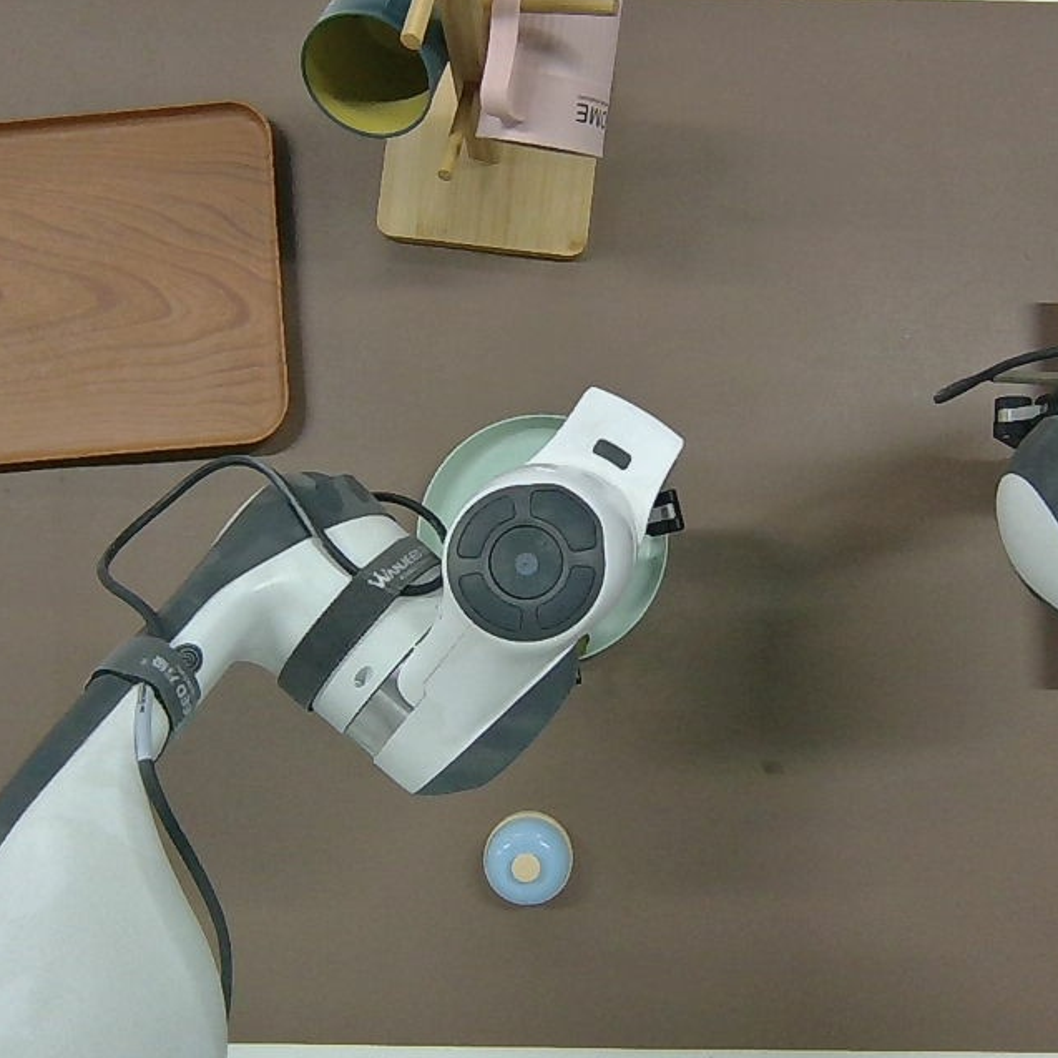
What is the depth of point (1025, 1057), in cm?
81.9
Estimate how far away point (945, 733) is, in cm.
84.2
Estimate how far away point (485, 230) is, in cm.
85.9
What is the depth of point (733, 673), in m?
0.842
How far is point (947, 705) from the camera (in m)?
0.844
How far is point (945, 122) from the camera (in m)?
0.882
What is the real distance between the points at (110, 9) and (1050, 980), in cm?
101.9
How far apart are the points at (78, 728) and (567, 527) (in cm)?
21.4
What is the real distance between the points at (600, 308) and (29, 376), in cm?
43.4
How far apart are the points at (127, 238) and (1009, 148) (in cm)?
68.3
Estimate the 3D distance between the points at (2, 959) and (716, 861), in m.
0.556
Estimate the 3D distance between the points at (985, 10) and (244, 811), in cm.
83.7
